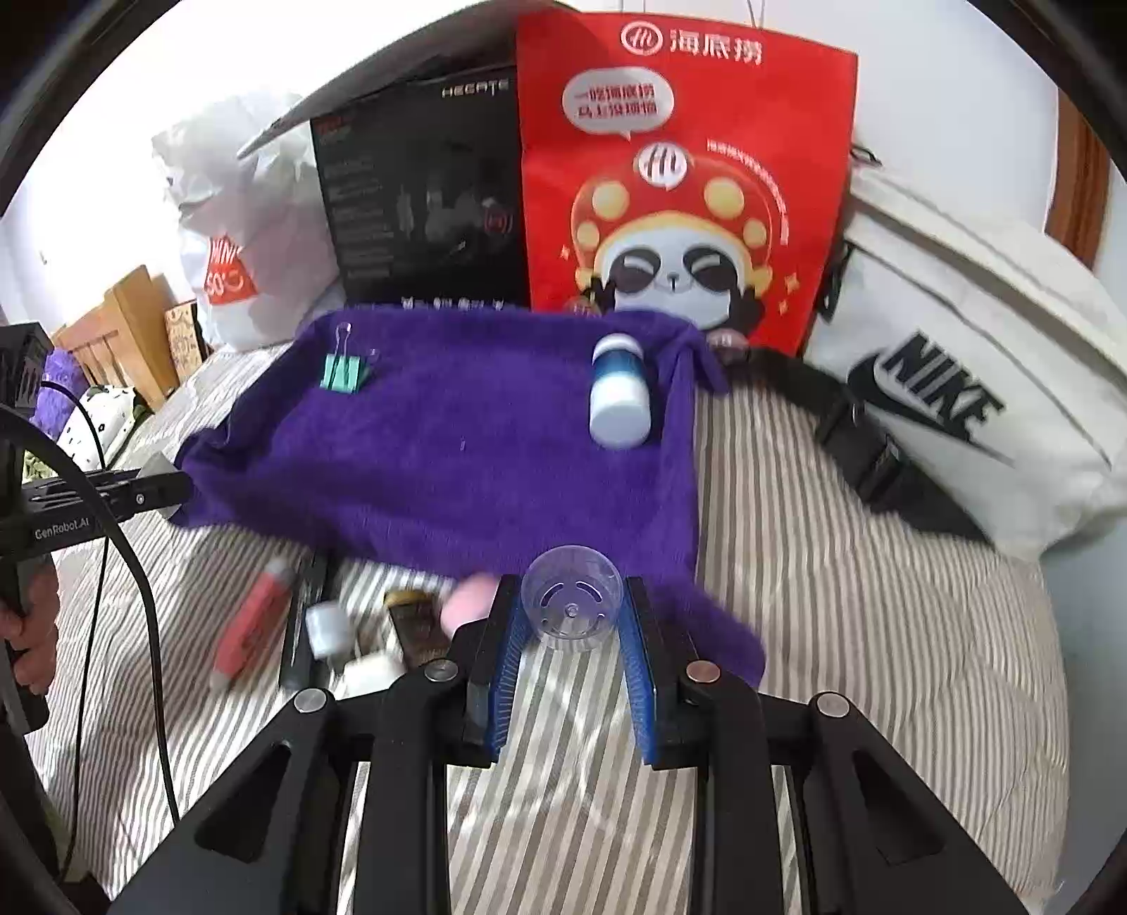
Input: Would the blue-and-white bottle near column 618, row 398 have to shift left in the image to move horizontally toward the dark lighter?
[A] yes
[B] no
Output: A
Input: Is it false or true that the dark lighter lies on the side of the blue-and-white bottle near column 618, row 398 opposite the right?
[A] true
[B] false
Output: A
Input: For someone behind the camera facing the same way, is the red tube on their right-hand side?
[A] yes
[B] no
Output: B
